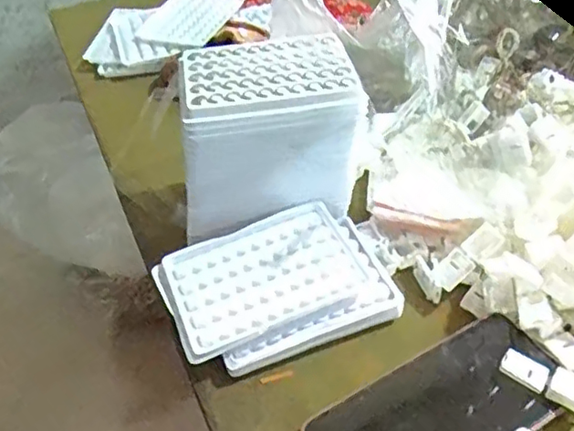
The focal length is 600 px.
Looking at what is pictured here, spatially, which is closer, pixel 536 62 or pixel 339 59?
pixel 339 59

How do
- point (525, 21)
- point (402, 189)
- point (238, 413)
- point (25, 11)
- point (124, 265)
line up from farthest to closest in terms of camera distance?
point (25, 11) > point (124, 265) > point (525, 21) > point (402, 189) > point (238, 413)

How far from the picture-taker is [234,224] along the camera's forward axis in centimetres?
47.5

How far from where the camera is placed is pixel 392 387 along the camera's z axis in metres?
0.38

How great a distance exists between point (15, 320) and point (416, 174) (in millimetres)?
1241

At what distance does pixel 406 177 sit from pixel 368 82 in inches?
4.78

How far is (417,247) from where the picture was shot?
1.525 feet

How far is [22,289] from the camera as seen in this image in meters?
1.43

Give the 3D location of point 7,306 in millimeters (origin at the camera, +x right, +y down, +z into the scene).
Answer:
(-674, 219, 1451)

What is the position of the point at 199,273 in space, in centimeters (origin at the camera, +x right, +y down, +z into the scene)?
(-6.4, 4.2, 43.8)

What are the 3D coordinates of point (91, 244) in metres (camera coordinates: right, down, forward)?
(-0.406, 0.060, 1.251)

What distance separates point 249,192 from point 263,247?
1.76 inches

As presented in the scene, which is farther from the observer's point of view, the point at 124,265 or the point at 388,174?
the point at 124,265

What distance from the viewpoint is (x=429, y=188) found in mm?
483

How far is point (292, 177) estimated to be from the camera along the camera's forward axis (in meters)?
0.46

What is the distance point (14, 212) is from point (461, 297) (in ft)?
3.80

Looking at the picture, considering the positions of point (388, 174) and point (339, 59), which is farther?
point (388, 174)

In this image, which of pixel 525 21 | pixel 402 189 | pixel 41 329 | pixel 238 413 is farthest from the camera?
pixel 41 329

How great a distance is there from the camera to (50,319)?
4.664 feet

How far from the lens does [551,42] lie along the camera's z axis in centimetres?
62.7

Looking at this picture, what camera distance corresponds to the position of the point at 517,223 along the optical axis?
0.43 metres

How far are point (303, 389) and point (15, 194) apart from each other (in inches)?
43.70

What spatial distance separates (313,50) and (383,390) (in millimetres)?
251
